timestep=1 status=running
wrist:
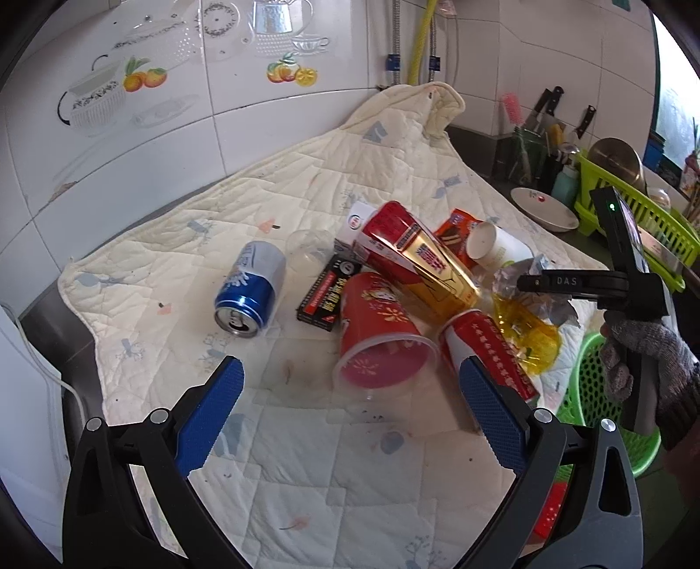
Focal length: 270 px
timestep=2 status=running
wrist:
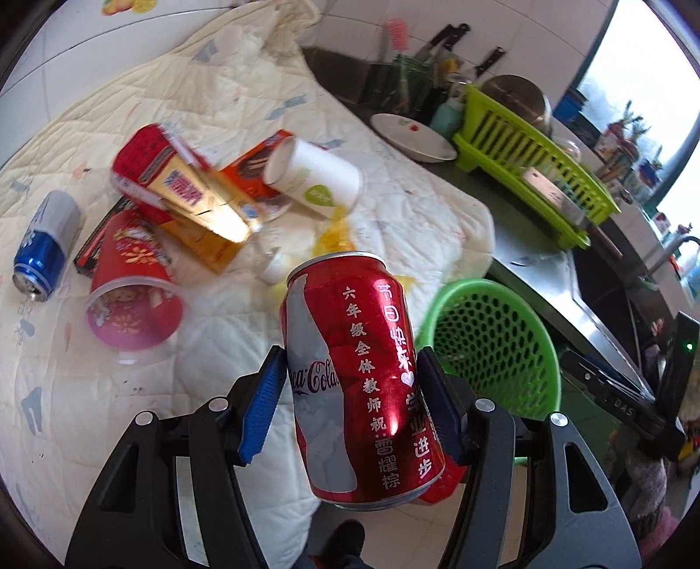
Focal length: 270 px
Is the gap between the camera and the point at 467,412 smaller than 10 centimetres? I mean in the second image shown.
yes
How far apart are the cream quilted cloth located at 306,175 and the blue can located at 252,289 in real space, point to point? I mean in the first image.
25.5 centimetres
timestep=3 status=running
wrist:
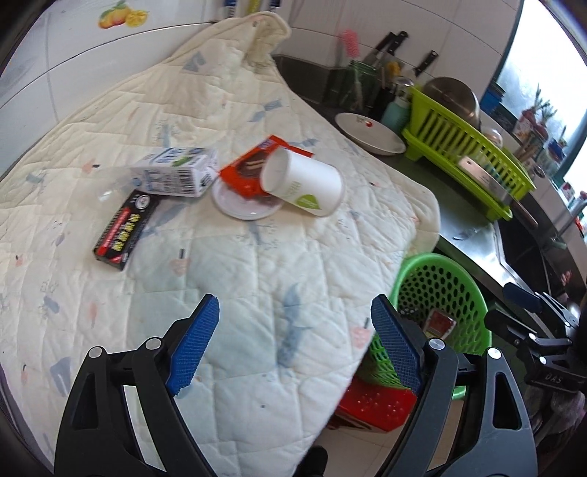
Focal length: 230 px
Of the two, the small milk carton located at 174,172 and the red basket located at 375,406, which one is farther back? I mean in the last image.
the red basket
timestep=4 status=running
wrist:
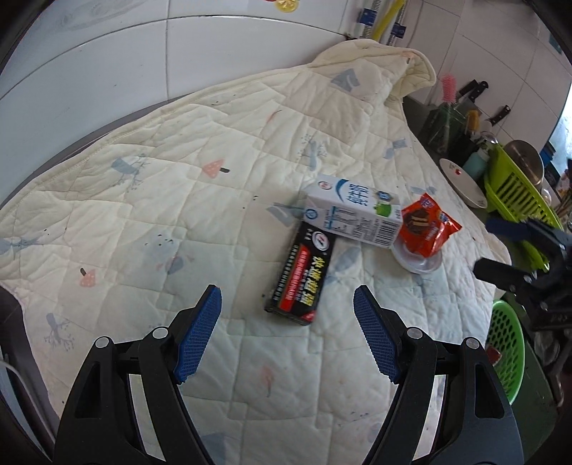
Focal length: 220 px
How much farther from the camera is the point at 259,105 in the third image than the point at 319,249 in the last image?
17.6 centimetres
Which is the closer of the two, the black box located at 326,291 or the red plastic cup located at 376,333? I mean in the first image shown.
the red plastic cup
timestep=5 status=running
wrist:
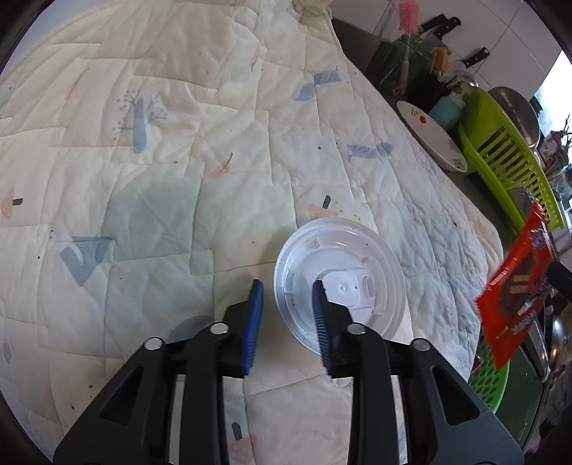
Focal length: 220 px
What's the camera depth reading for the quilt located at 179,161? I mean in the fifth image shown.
15.7 centimetres
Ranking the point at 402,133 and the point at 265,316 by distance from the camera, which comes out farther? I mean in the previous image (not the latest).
the point at 402,133
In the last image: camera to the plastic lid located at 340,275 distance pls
14.8 centimetres
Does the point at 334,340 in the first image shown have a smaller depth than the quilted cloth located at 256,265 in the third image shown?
no
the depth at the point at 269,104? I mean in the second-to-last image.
28.3 centimetres
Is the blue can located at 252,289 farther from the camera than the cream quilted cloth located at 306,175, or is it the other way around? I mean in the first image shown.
the cream quilted cloth
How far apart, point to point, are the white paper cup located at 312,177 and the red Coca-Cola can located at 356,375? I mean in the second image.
18.9 centimetres
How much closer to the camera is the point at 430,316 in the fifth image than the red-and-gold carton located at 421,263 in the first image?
9.7 centimetres
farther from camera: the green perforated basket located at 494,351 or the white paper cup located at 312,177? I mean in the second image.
the green perforated basket
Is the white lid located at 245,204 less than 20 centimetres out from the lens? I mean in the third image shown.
no
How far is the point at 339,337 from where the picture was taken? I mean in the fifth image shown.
7.4 centimetres
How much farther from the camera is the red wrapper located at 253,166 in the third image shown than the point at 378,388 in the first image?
4.4 centimetres
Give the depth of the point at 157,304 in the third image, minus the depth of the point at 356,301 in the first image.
-5.8 centimetres
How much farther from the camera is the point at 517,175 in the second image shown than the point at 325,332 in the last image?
36.6 centimetres
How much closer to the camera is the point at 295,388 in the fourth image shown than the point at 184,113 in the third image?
15.7 centimetres
